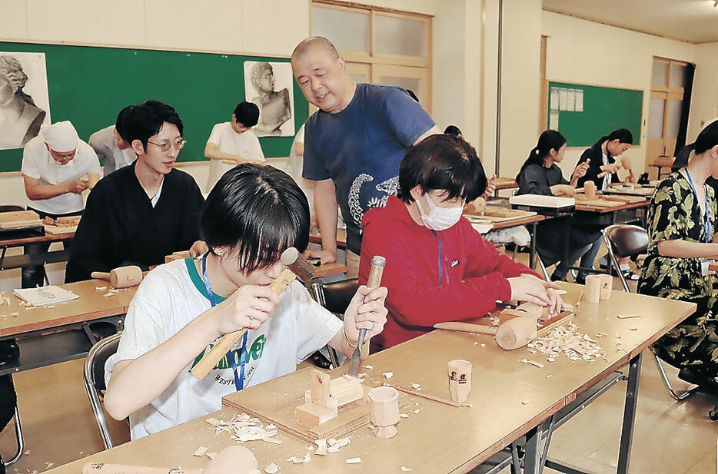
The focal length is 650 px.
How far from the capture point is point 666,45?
12891 millimetres

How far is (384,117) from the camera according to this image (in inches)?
103

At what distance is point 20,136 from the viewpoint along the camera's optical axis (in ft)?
16.5

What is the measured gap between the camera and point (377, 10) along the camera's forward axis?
7.46 metres

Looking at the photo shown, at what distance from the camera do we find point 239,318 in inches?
45.4

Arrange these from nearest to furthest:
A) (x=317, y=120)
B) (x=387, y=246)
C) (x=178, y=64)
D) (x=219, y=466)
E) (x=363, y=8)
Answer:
(x=219, y=466)
(x=387, y=246)
(x=317, y=120)
(x=178, y=64)
(x=363, y=8)

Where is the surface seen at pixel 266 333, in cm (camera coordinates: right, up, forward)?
(-23, -24, 164)

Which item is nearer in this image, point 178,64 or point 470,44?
point 178,64

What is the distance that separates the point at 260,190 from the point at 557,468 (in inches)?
64.9

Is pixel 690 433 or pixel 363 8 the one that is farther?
pixel 363 8

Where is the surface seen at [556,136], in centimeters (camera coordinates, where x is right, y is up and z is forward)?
(168, 85, 552)

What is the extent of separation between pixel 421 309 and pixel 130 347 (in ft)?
2.95

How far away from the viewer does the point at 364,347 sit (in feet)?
5.56

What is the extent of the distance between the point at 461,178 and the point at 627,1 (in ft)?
29.2

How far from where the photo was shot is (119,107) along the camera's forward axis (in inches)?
217

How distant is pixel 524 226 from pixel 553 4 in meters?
5.94

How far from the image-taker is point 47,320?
2.18 metres

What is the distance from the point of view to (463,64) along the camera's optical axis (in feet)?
26.2

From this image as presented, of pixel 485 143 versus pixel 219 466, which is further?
pixel 485 143

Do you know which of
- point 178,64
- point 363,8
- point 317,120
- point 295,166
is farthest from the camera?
point 363,8

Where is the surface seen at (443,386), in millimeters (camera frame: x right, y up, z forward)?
(193, -338, 1476)

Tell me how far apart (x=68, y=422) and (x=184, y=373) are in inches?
76.3

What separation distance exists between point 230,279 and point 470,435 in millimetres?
609
